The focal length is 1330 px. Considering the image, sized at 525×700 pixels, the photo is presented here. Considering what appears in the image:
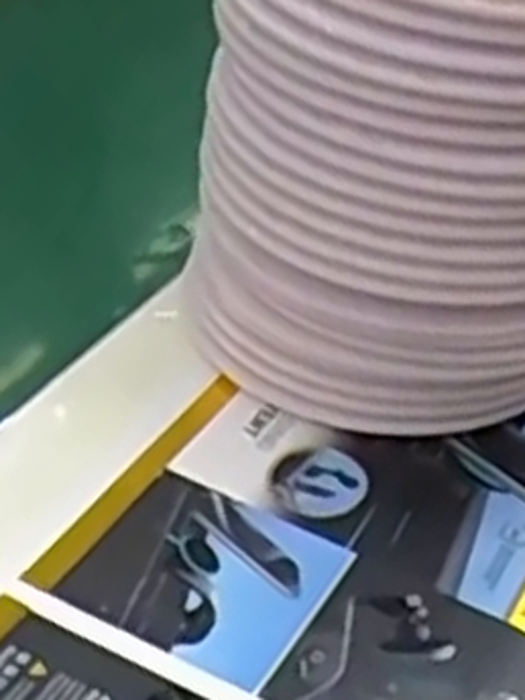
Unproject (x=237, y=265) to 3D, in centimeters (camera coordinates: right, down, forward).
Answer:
(-1.1, -3.6, 56.7)

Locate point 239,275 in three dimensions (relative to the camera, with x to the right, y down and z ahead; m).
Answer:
(-0.010, -0.032, 0.568)

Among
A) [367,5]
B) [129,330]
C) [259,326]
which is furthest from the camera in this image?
[129,330]

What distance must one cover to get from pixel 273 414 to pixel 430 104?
178 millimetres

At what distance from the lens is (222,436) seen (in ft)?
1.91

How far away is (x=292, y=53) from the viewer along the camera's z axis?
1.595ft

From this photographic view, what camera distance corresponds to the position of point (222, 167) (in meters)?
0.54

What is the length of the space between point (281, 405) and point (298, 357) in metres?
0.03

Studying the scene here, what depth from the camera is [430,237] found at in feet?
1.63

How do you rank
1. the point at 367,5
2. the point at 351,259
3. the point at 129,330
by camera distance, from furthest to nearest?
the point at 129,330
the point at 351,259
the point at 367,5

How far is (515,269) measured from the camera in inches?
20.13

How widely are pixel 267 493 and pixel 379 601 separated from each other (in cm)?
7.0

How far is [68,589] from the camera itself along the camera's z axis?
0.51 meters

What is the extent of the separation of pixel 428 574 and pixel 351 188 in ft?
0.51

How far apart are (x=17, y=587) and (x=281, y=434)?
0.13 metres

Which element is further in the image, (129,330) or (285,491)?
(129,330)

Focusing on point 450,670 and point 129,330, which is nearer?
point 450,670

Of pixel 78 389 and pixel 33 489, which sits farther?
pixel 78 389

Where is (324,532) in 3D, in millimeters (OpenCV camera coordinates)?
(25, 73, 541)

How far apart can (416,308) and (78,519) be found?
6.13 inches

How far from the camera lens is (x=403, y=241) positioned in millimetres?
500

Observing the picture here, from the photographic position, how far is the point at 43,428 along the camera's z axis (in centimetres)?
58.3

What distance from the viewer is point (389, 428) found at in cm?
58.1
